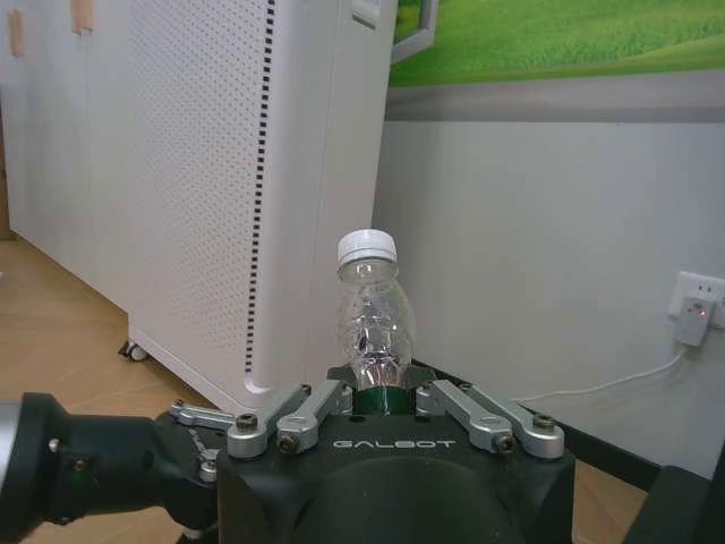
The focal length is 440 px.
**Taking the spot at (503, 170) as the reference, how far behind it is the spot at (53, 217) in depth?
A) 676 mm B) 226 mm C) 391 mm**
A)

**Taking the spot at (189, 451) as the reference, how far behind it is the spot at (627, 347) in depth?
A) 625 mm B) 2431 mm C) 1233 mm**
A)

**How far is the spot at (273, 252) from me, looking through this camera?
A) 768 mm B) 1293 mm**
A)

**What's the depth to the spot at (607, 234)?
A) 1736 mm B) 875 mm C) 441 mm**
B)

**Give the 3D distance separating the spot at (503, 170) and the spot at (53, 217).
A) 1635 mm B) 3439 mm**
A)

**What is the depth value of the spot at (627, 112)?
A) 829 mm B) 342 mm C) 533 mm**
A)

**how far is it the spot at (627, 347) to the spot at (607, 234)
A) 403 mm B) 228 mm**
B)

